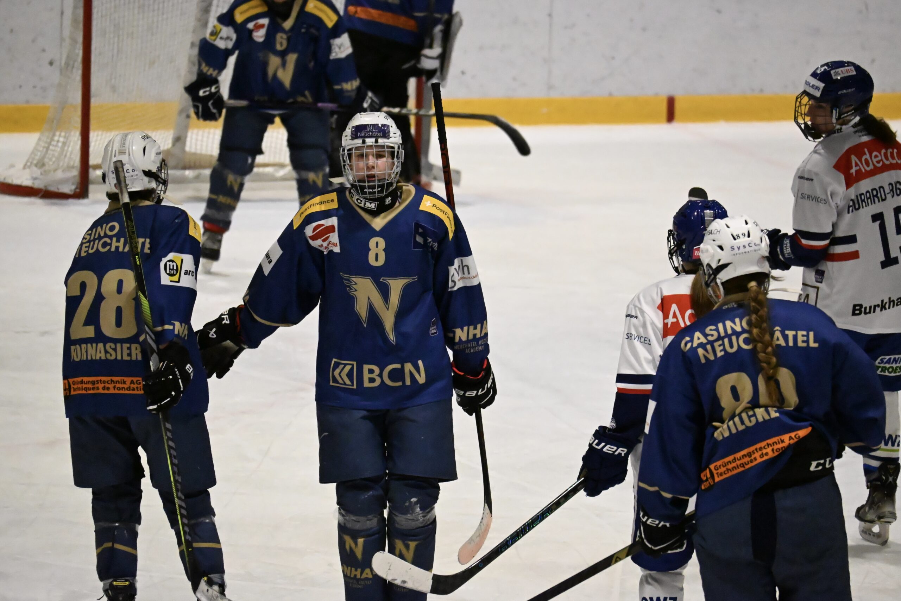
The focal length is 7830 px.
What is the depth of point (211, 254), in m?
38.80
